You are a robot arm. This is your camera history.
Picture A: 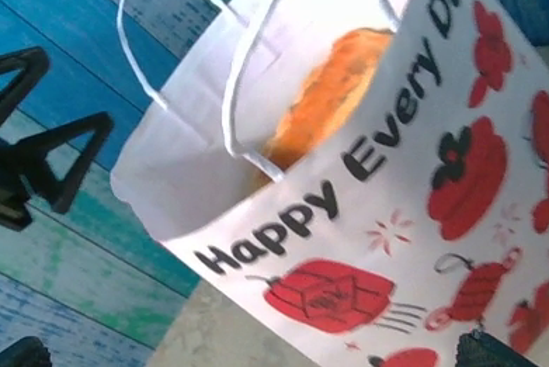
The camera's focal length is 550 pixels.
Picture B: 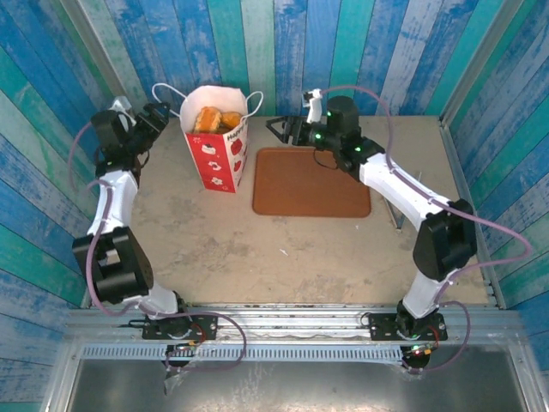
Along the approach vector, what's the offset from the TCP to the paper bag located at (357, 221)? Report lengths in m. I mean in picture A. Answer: Around 0.122 metres
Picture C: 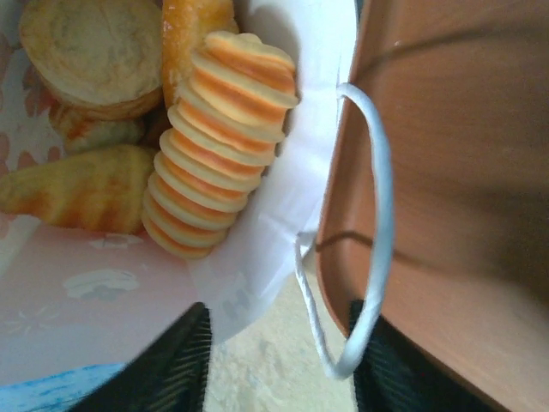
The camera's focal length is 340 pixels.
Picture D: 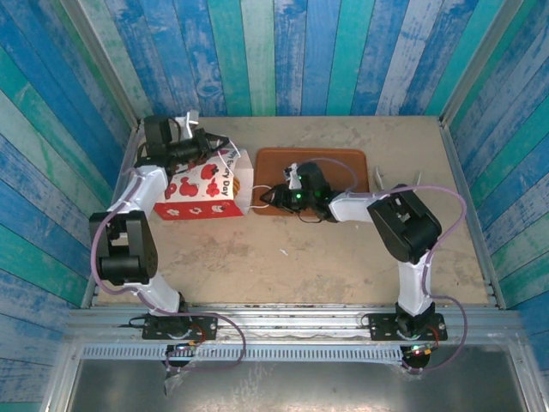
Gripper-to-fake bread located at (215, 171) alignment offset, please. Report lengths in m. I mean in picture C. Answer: Left: 0.036 metres and up: 0.001 metres
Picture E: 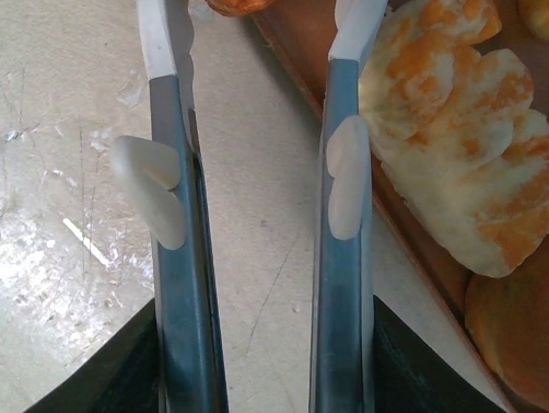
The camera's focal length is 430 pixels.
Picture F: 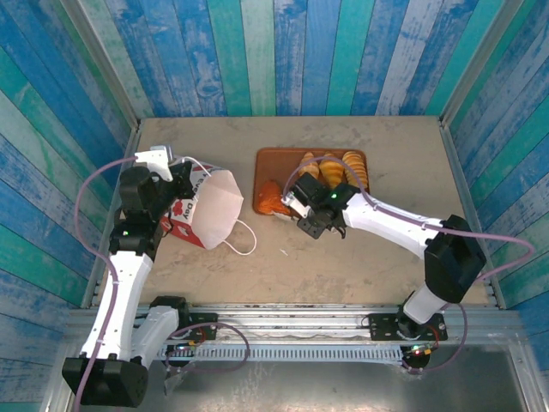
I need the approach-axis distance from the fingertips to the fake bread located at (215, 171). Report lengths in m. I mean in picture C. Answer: Around 0.106 metres
